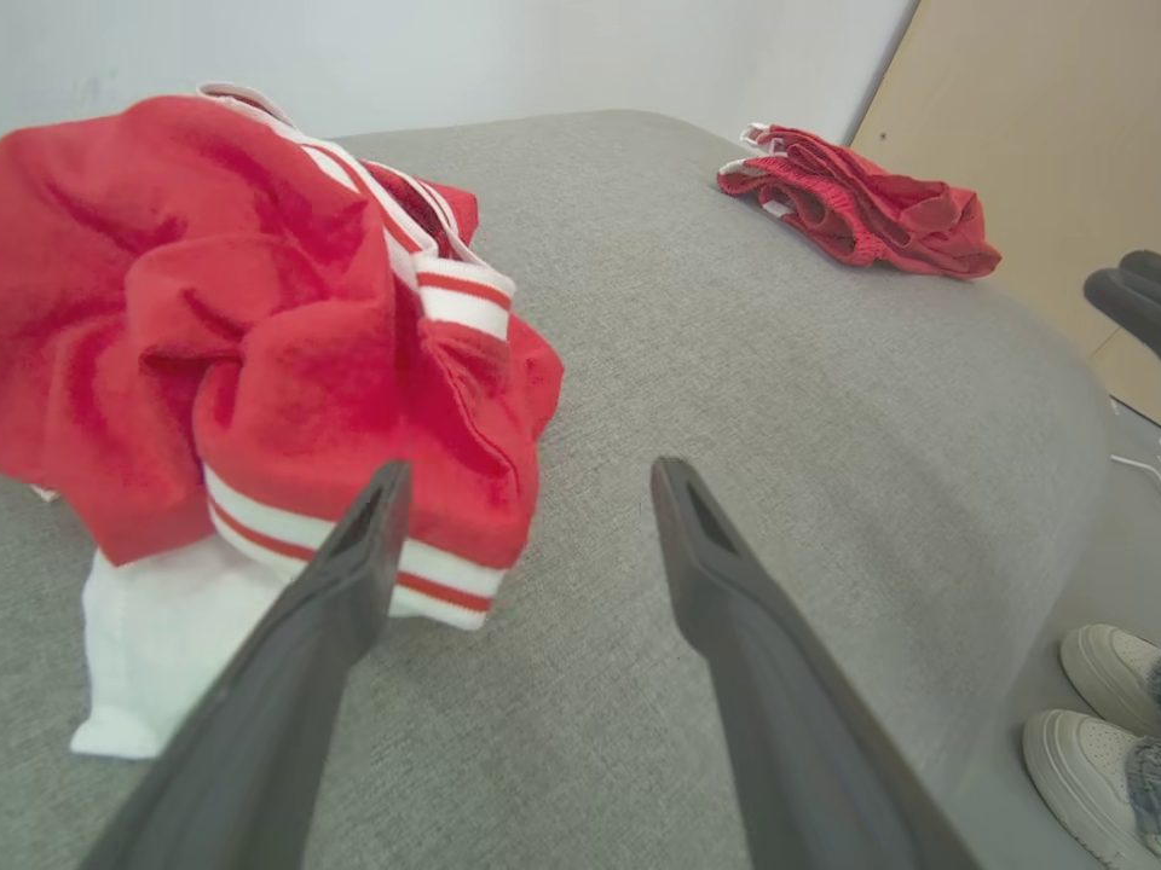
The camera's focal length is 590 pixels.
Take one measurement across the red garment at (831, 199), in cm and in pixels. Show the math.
Real size: about 20.2 cm
Edges: (731, 164), (999, 259)
Size in pixels = sqrt((999 - 731)^2 + (259 - 164)^2) = 284 px
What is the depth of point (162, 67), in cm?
43.9
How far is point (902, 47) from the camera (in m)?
1.001
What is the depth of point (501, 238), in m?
0.309
